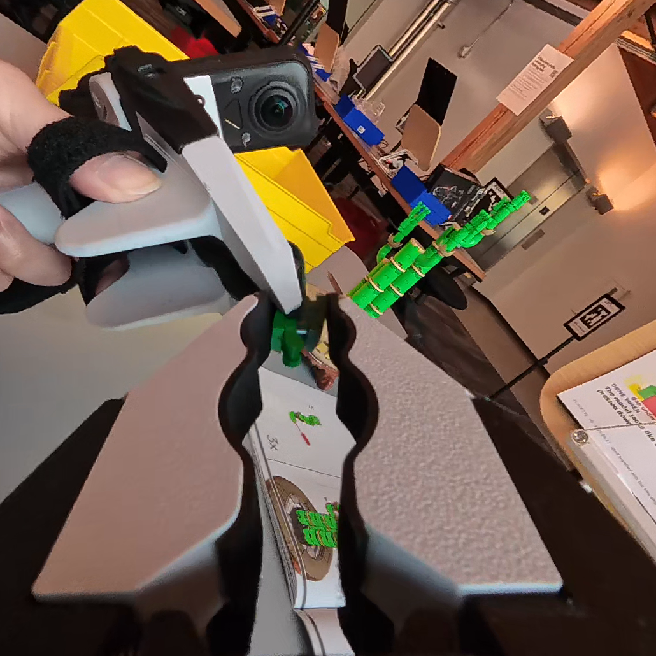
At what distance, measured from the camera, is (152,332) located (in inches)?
13.95

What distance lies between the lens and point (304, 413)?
42.9 centimetres

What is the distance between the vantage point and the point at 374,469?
80mm

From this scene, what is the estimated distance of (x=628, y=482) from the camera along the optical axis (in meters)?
0.432

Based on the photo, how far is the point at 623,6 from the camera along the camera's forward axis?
3239 millimetres

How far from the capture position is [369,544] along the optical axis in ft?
0.228

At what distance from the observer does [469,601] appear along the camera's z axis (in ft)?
0.206

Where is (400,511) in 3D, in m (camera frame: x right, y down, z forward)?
(0.010, 0.027, 0.073)

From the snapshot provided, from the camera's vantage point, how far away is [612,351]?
508 mm

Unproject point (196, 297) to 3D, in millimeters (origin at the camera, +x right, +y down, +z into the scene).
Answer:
(-46, -10, 173)

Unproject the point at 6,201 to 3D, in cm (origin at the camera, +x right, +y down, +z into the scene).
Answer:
(-11.8, -4.5, 18.3)

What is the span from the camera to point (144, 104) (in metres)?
0.173
